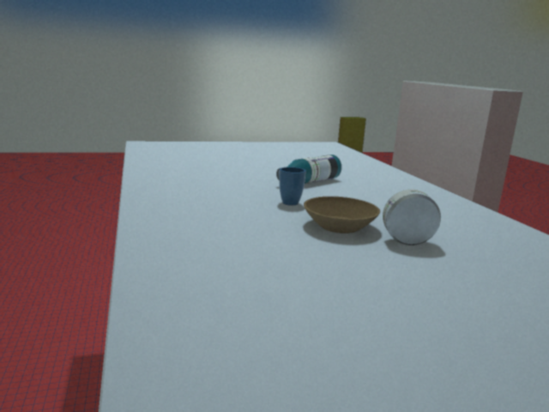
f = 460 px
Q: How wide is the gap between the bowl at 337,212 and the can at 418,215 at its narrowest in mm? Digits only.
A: 9
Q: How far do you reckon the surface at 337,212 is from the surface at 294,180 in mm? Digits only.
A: 104
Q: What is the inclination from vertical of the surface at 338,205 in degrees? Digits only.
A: 41
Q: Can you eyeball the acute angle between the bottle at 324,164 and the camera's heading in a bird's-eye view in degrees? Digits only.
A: 47
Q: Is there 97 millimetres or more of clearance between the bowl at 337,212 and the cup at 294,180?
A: no
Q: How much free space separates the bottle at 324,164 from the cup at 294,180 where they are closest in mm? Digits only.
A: 80
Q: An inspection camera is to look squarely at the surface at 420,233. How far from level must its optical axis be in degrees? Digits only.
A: 0
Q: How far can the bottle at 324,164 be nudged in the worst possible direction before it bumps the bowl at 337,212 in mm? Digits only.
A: 179
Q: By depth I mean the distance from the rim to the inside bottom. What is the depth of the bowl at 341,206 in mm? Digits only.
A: 30
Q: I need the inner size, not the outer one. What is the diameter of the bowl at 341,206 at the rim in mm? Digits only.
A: 122
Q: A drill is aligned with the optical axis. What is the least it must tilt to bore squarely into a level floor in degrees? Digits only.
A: 73
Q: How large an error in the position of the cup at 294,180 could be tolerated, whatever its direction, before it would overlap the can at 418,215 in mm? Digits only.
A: 193
